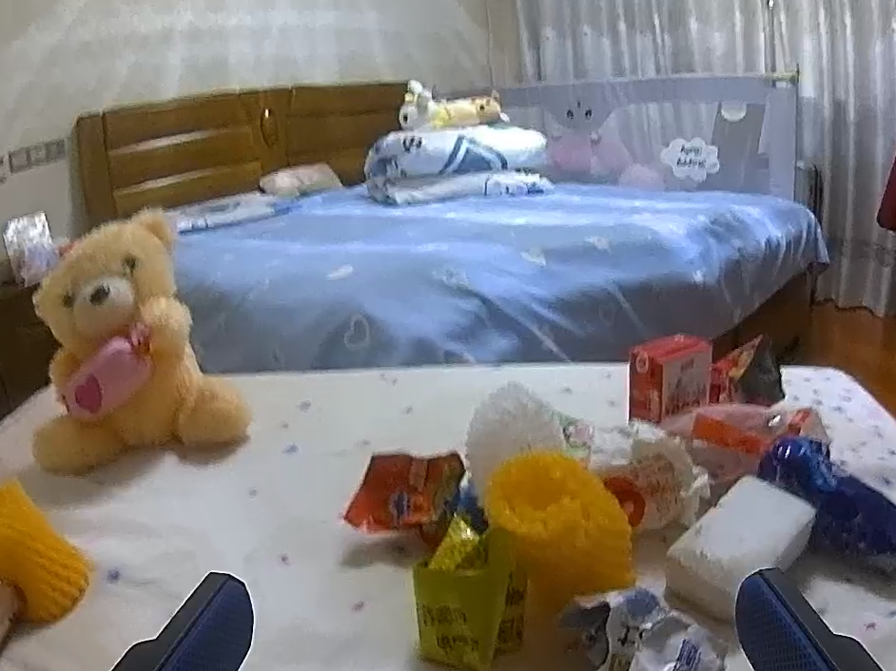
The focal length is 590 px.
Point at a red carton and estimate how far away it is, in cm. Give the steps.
Position in the image: (669, 372)
Edge pixels: (670, 336), (670, 415)
Apparent size = 415 - 336 = 79 px
Actual size ≈ 4.9 cm
Distance from the camera = focal length × actual size / apparent size = 590 × 4.9 / 79 = 36.6 cm
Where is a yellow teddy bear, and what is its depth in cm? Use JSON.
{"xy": [125, 372], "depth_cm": 38.6}
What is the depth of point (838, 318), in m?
2.212
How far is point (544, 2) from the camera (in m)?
2.765
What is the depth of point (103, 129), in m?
1.704
